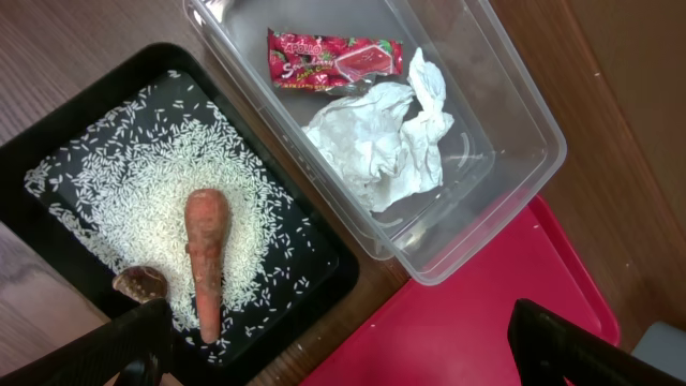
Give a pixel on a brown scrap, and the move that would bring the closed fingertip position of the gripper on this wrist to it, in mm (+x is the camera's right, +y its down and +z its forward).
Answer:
(143, 283), offset (-168, 42, 196)

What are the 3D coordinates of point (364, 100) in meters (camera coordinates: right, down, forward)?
(0.021, -0.093, 0.344)

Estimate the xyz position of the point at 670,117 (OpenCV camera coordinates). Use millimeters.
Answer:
(458, -107, 483)

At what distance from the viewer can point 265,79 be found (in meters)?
0.326

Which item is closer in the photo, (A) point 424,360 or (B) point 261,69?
(B) point 261,69

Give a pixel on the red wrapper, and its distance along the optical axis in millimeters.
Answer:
(333, 56), 329 millimeters

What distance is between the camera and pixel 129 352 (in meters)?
0.076

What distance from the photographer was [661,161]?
485 mm

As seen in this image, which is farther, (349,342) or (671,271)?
(671,271)

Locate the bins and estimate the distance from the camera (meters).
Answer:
(343, 359), 0.373 meters

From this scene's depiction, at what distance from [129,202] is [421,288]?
0.308 m

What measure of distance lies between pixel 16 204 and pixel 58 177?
0.120 feet

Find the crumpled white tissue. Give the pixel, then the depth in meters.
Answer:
(381, 140), 0.296 meters

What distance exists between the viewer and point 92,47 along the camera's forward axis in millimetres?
292

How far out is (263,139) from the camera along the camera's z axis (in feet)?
1.099

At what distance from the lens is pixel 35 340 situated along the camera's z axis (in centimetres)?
29.4

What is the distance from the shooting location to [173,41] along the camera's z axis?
307mm

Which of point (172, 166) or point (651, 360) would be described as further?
point (651, 360)

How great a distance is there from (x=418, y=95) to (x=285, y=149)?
5.64 inches

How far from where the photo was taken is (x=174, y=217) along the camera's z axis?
12.32 inches

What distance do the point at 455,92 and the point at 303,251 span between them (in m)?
0.233
